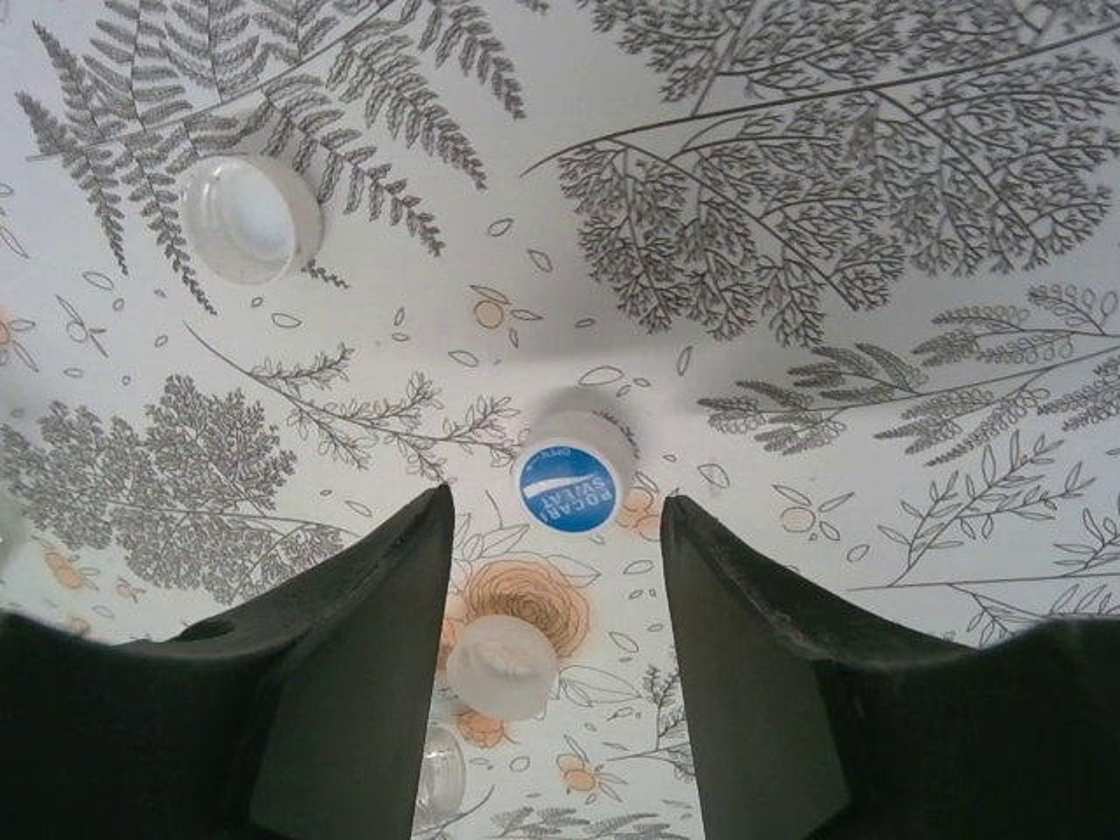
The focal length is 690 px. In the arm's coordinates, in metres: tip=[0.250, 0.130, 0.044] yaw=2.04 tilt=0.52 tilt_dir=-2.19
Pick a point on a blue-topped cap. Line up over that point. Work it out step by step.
Blue-topped cap: pixel (576, 478)
Going straight down, the gripper lands at: (577, 464)
Error right in the image ≈ 0.000 m
Error up in the image ≈ -0.004 m
Image right, in the arm's axes = (cos(yaw), sin(yaw)) = (cos(2.04), sin(2.04)) = (-0.452, 0.892)
Image up, in the arm's axes = (-sin(yaw), cos(yaw)) = (-0.892, -0.452)
Move = error right × image right + error up × image up = 0.000 × (-0.452, 0.892) + (-0.004) × (-0.892, -0.452) = (0.004, 0.002) m
Goal = tip + move = (0.250, 0.130) + (0.004, 0.002) = (0.254, 0.132) m
Distance to move = √(0.004² + 0.002²) = 0.004 m
Lined up before the move (within 0.02 m)? 0.004 < 0.02, so yes
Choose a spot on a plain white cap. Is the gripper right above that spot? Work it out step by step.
Plain white cap: pixel (251, 214)
Going straight down, the gripper lands at: (577, 464)
Error right in the image ≈ -0.086 m
Error up in the image ≈ 0.055 m
Image right, in the arm's axes = (cos(yaw), sin(yaw)) = (cos(2.04), sin(2.04)) = (-0.452, 0.892)
Image up, in the arm's axes = (-sin(yaw), cos(yaw)) = (-0.892, -0.452)
Move = error right × image right + error up × image up = -0.086 × (-0.452, 0.892) + 0.055 × (-0.892, -0.452) = (-0.010, -0.102) m
Goal = tip + move = (0.250, 0.130) + (-0.010, -0.102) = (0.240, 0.028) m
Distance to move = √((-0.010)² + (-0.102)²) = 0.102 m
Lined up (within 0.02 m)? 0.102 ≥ 0.02, so no
